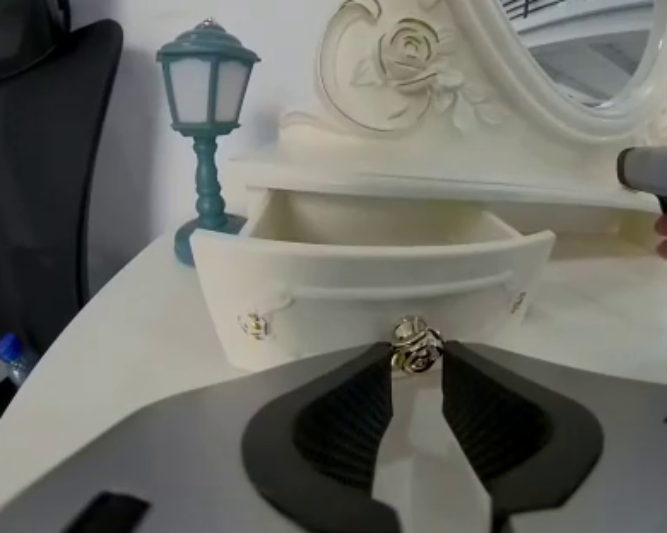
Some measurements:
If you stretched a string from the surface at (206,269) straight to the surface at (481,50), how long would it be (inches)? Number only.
11.6

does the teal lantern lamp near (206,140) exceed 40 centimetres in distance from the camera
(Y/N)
N

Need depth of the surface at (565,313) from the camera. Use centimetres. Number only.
16.0

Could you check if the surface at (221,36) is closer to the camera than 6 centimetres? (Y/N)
N

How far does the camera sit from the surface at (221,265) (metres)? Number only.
0.106

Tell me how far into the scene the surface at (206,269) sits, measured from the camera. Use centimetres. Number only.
11.0

